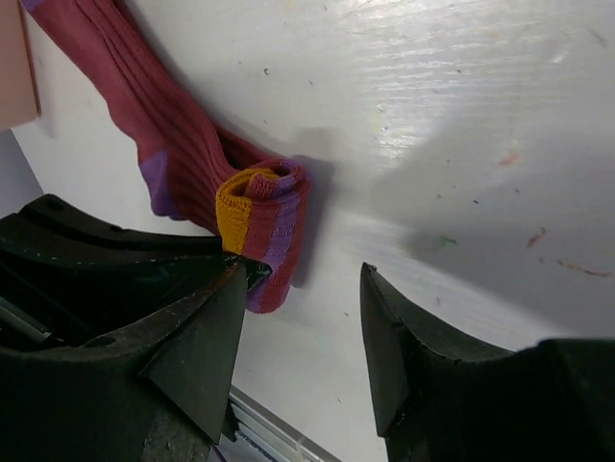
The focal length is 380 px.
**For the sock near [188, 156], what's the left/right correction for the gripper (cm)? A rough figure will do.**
Left 6 centimeters.

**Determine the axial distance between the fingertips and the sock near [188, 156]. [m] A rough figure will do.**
Approx. 0.08 meters.

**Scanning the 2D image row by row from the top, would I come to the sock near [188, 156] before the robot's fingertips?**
Yes.

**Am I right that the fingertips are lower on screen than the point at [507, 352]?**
No.

